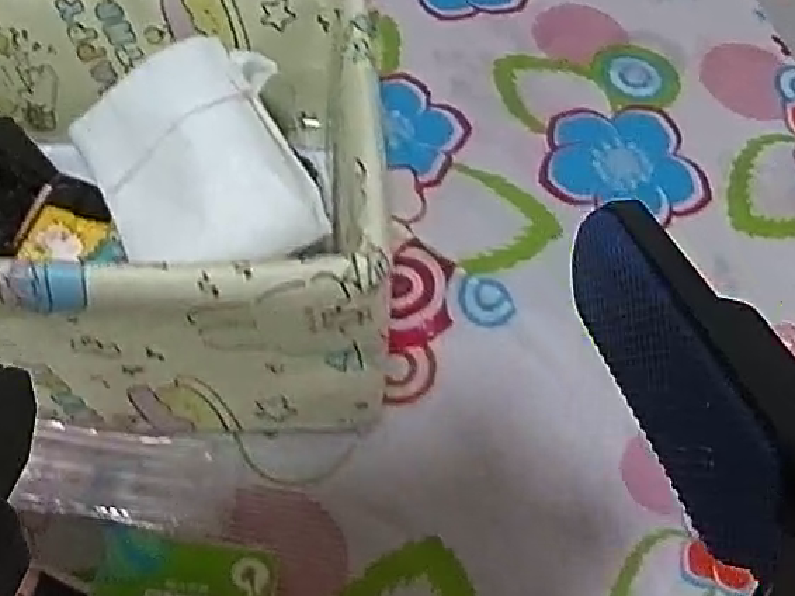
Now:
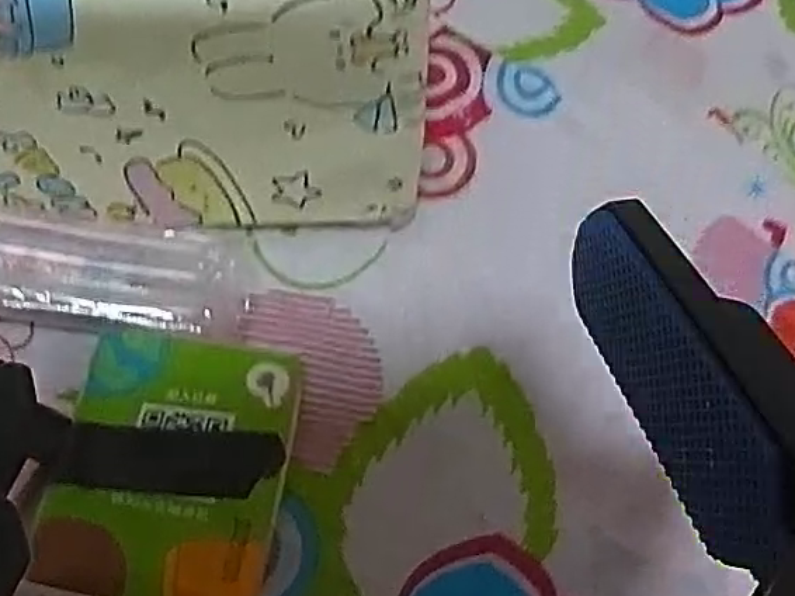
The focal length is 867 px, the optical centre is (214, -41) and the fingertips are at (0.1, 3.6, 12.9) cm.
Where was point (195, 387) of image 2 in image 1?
[190, 578]
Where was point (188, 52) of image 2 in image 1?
[184, 319]
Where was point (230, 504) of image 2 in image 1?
out of view
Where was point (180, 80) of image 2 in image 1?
[177, 335]
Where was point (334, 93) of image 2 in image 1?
[309, 346]
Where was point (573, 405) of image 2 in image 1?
[510, 579]
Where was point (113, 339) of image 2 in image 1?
[120, 537]
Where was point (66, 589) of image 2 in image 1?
out of view
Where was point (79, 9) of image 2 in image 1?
[92, 289]
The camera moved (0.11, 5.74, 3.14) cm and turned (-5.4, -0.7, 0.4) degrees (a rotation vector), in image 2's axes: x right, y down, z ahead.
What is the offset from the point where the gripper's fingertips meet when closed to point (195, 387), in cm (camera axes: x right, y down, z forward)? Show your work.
Same point in image 1: (190, 578)
Lens distortion: too large to triangulate
Depth by eye ≈ 19.3 cm
Right of the camera ≈ -0.4 cm
Down from the camera ≈ 10.4 cm
From the fingertips = (right, down, depth) − fingertips = (-0.4, 10.4, 19.3) − (0.1, 3.6, 12.9) = (-0.5, 6.8, 6.4) cm
Between the fingers? no
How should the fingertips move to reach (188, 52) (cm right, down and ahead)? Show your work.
Same point in image 1: (184, 319)
Lens distortion: too large to triangulate
Depth by eye ≈ 20.9 cm
Right of the camera = (x − centre x) × depth / focal length = (188 − 214) × 20.9 / 867 = -0.6 cm
Down from the camera = (y − centre y) × depth / focal length = (52 − (-41)) × 20.9 / 867 = 2.2 cm
From the fingertips = (right, down, depth) − fingertips = (-0.6, 2.2, 20.9) − (0.1, 3.6, 12.9) = (-0.7, -1.4, 8.0) cm
Between the fingers? no
